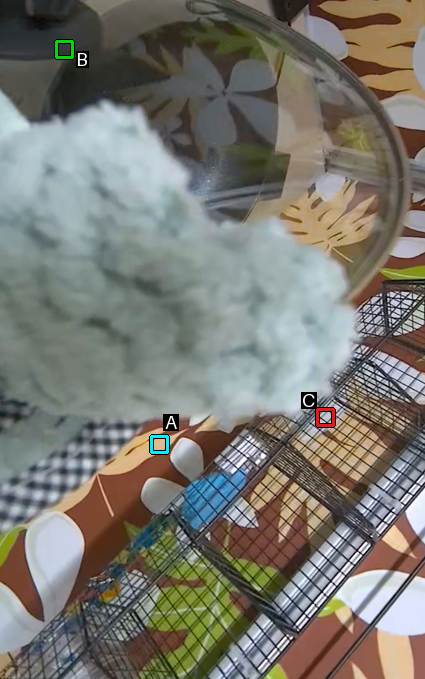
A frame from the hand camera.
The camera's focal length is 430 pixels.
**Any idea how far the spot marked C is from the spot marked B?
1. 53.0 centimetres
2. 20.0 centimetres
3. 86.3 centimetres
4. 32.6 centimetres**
1.

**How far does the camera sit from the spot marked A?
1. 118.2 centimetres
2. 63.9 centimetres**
2.

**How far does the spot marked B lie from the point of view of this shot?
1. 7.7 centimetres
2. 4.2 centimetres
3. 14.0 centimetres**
3.

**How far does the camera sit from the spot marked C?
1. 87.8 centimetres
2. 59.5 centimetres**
2.

